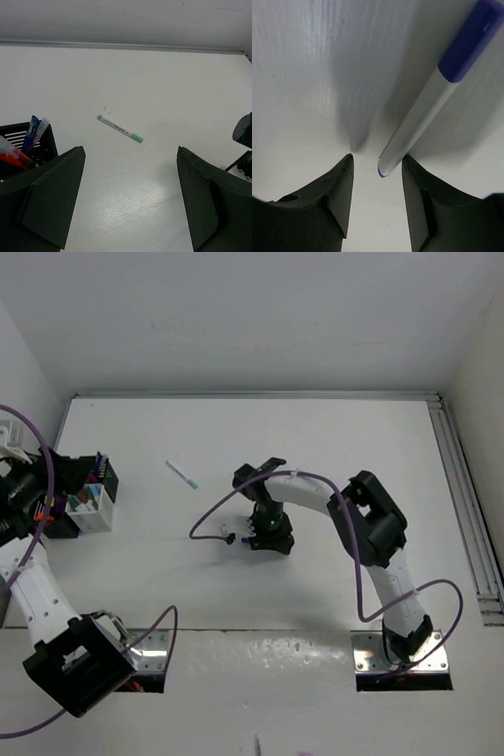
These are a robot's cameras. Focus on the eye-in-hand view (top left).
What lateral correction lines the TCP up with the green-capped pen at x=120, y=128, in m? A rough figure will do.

left by 0.03 metres

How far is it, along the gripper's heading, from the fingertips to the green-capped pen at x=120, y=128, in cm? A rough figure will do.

24 centimetres

